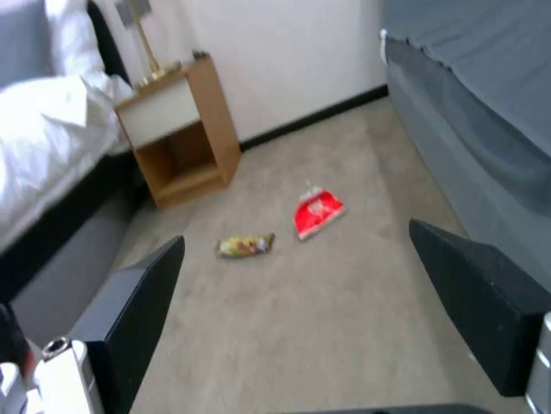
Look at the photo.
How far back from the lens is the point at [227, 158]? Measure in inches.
About 55.3 in.
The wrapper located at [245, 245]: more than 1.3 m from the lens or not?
No
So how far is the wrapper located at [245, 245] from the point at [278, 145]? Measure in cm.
They're about 66.7 cm apart.
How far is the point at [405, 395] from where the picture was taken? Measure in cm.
Maybe 47.0 cm.
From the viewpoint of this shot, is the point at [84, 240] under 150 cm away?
Yes
